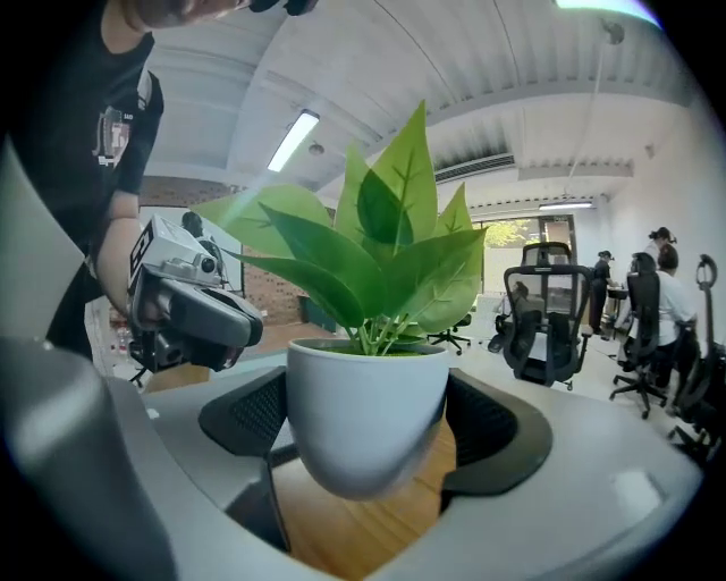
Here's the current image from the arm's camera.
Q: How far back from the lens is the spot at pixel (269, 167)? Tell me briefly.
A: 1.89 m.
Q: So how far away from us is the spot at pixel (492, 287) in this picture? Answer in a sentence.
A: That's 3.99 m.
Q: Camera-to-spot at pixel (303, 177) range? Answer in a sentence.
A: It's about 2.90 m away.
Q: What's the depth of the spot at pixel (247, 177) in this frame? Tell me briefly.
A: Estimated at 2.20 m.
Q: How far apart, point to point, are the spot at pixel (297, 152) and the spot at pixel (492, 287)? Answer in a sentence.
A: My estimate is 5.28 m.
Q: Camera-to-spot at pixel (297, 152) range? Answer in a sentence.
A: That's 2.16 m.
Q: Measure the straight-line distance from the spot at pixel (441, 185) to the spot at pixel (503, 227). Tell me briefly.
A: Close to 2.71 m.
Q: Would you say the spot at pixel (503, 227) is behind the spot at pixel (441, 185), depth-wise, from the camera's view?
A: yes
